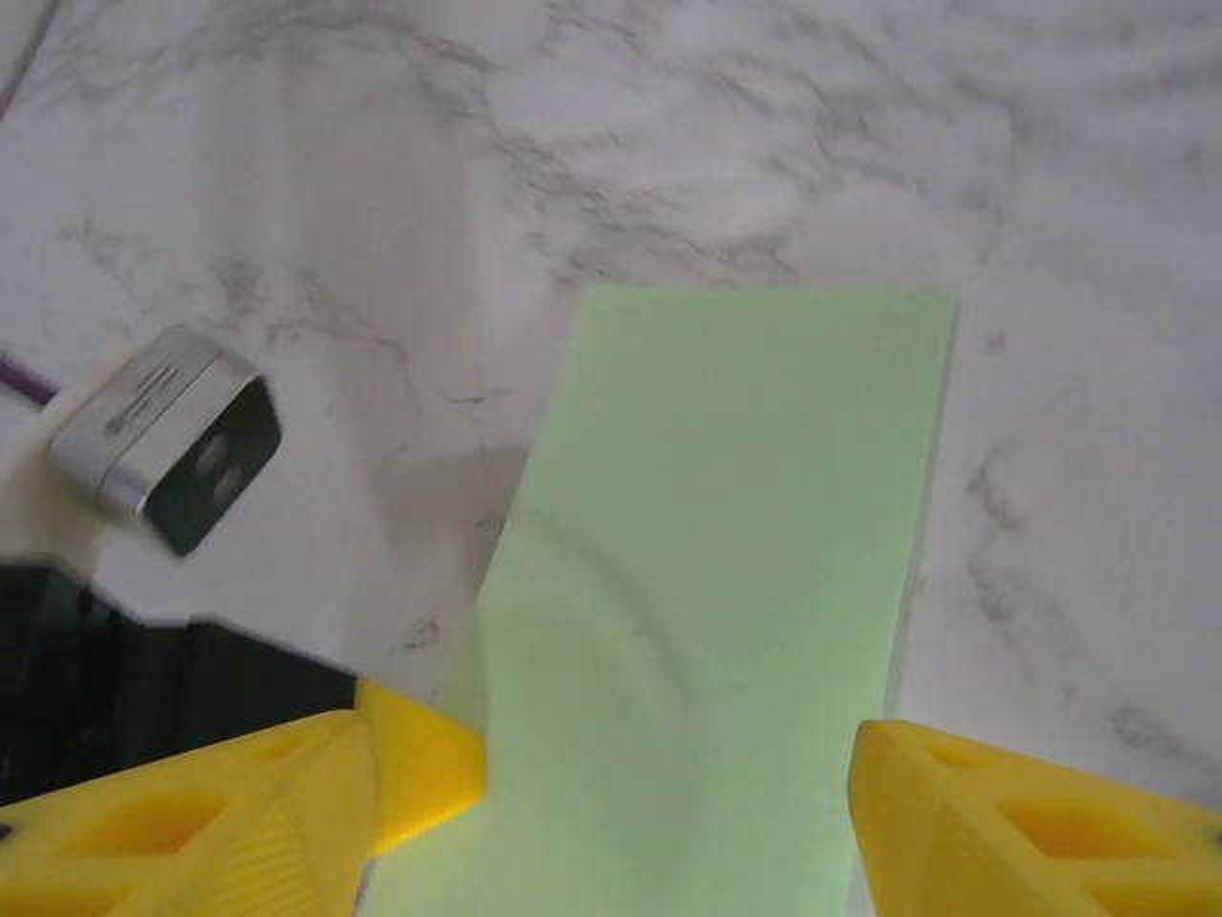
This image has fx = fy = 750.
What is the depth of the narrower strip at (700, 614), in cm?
19.3
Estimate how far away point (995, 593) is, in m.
0.15
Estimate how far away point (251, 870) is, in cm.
6.4
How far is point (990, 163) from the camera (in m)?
0.18
